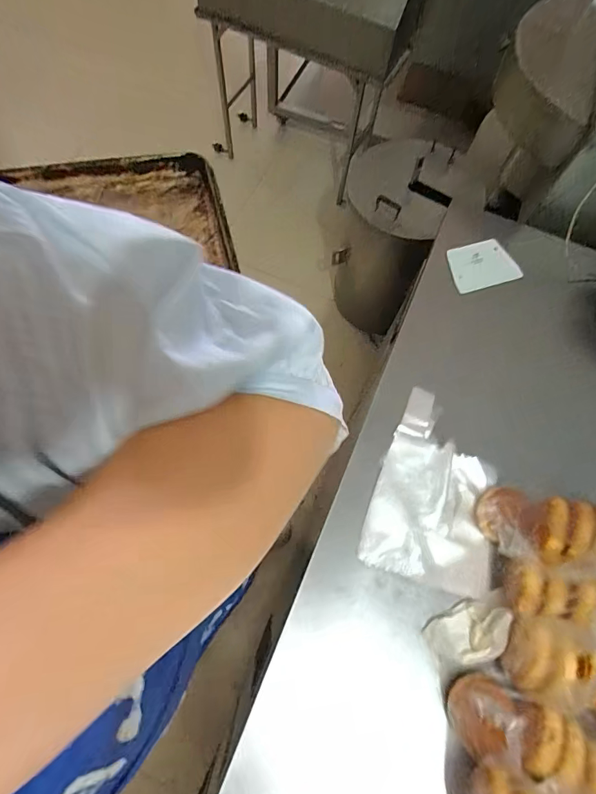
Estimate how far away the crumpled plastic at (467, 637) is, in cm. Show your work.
Opposite edges: (422, 633), (509, 633)
True size ≈ 11.2 cm
Size in the image = 509 - 422 = 87 px
Focal length ≈ 410 px
Depth = focal length × true size / size in the image = 410 × 11.2 / 87 = 52.8 cm
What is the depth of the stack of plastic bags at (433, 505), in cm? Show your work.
Opposite edges: (424, 389), (424, 585)
True size ≈ 28.4 cm
Size in the image = 585 - 389 = 196 px
Depth = focal length × true size / size in the image = 410 × 28.4 / 196 = 59.4 cm
